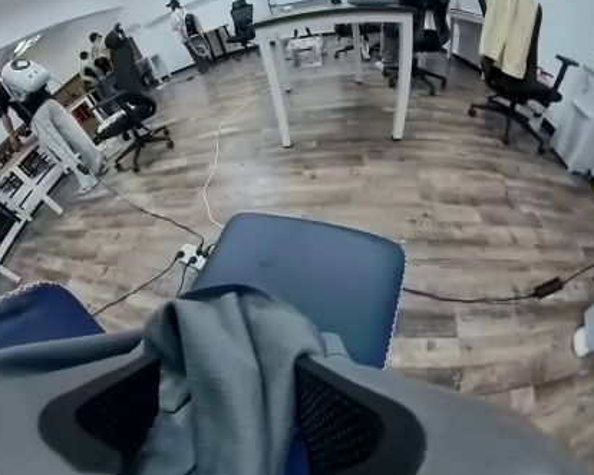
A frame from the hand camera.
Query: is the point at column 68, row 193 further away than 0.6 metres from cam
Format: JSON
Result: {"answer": true}
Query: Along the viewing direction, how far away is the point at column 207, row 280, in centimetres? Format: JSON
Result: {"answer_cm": 40.5}
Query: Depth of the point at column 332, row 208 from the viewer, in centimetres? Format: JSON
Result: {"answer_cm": 105.4}
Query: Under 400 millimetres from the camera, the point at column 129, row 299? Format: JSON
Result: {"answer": false}
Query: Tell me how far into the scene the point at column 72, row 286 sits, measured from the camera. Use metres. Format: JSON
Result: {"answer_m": 0.851}
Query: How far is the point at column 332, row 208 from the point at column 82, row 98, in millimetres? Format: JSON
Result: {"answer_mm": 4118}
